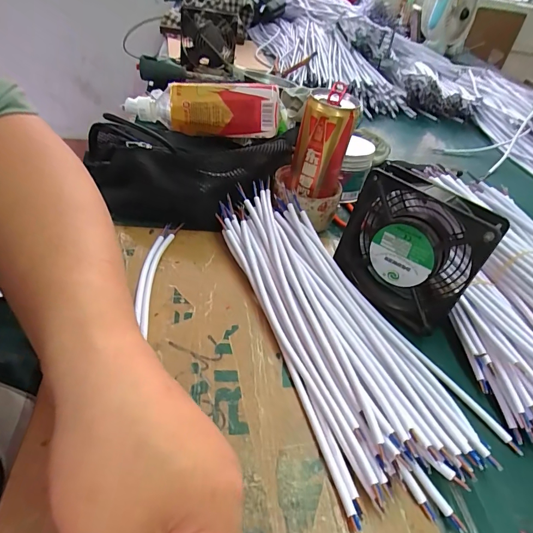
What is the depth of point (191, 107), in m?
0.472
